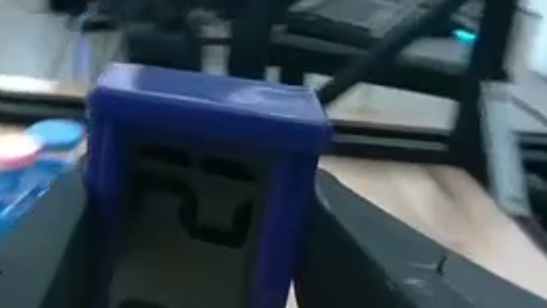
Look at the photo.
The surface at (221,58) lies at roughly 108.8 cm from the camera.
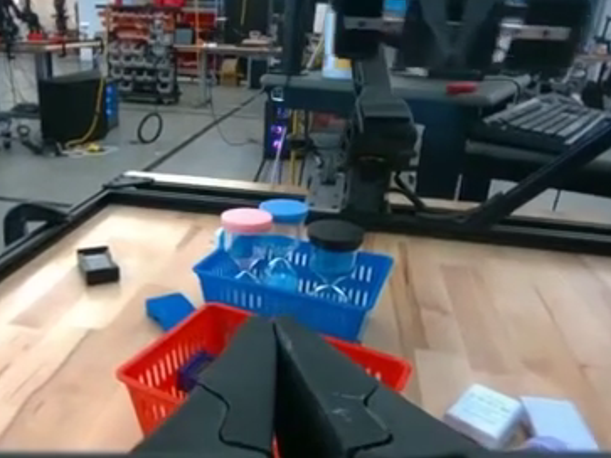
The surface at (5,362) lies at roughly 39.4 cm from the camera.
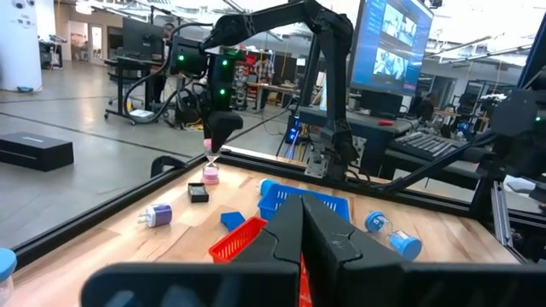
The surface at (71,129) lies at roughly 350.1 cm from the camera.
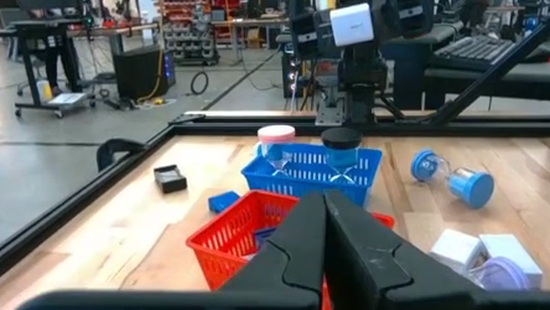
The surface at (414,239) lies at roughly 42.7 cm from the camera.
